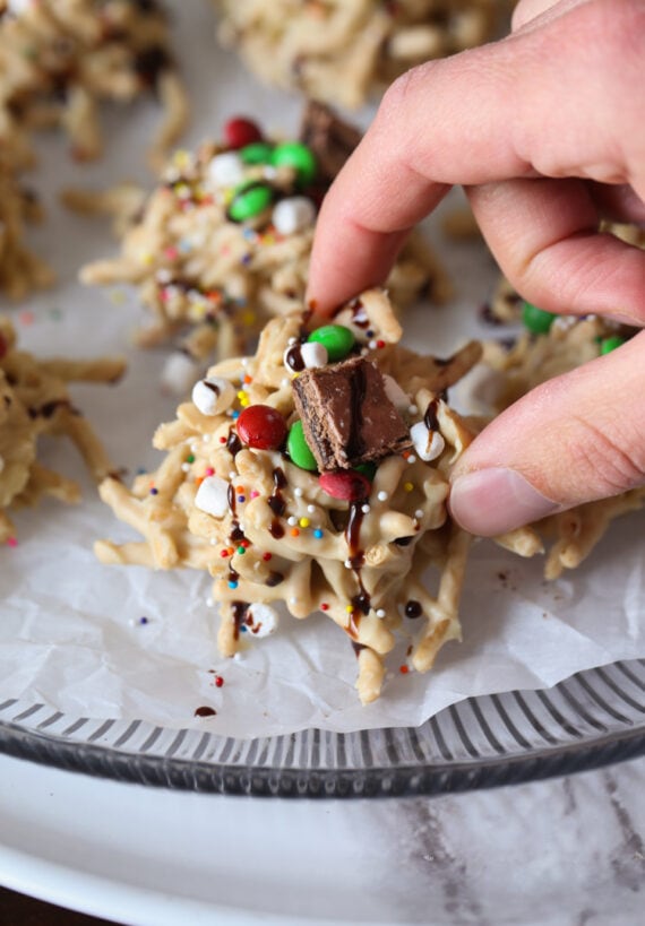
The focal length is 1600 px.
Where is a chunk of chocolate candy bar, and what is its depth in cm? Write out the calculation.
Location: (349, 415)
Endpoints: (307, 370), (386, 456)
Apparent size = sqrt((386 - 307)^2 + (456 - 370)^2) = 117 px
Actual size ≈ 1.9 cm
Depth = focal length * actual size / apparent size = 1600 * 1.9 / 117 = 26.0 cm
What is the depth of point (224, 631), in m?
0.283
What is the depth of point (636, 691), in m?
0.277
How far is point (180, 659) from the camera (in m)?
0.288
